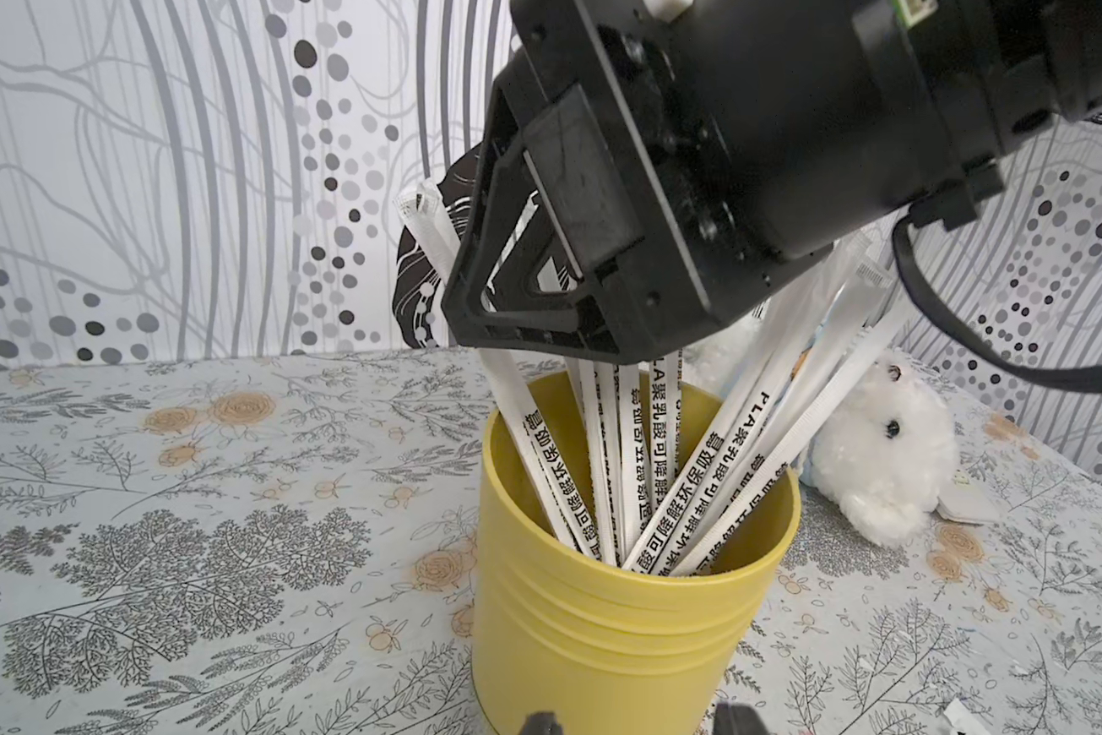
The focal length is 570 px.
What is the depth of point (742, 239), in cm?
12.2
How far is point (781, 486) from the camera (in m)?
0.218
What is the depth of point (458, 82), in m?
0.469
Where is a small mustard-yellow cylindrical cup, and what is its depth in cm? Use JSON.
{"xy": [603, 646], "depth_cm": 17.6}
